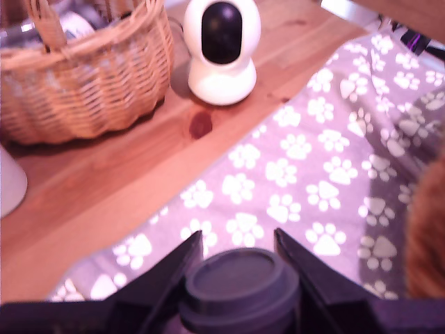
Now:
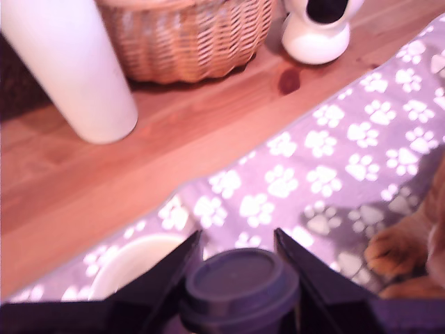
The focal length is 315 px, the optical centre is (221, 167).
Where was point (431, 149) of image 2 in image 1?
[351, 179]
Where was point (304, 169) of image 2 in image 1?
[222, 219]
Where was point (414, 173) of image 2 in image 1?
[338, 207]
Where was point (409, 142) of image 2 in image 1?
[328, 174]
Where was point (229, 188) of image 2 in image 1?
[138, 256]
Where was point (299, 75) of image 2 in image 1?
[210, 117]
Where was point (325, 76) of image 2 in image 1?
[238, 115]
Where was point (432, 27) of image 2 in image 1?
[338, 55]
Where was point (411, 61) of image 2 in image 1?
[321, 90]
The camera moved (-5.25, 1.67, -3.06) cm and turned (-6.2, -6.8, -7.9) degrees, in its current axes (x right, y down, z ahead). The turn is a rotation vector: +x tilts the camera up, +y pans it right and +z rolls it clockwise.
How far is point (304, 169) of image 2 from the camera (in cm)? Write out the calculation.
Same point in image 1: (222, 219)
Lens distortion: small
With the camera's turn undone = (222, 219) rotated by (6.2, 6.8, 7.9) degrees = (254, 187)
Disparity in x = 254 - 304 = -50 px
Pixels from centre = 254 - 221 = 33 px
Depth = (focal length * move right - pixels from centre * move ahead) / disparity = (315 * (-5.25) - 33 * (-3.06)) / (-50) = (-1653.75 - (-100.98)) / (-50) = -1552.77 / (-50) = 31.1 cm
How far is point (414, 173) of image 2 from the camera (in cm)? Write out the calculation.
Same point in image 1: (338, 207)
Lens distortion: small
With the camera's turn undone = (338, 207) rotated by (6.2, 6.8, 7.9) degrees = (376, 193)
Disparity in x = 376 - 414 = -38 px
Pixels from centre = 376 - 221 = 155 px
Depth = (focal length * move right - pixels from centre * move ahead) / disparity = (315 * (-5.25) - 155 * (-3.06)) / (-38) = (-1653.75 - (-474.3)) / (-38) = -1179.45 / (-38) = 31.0 cm
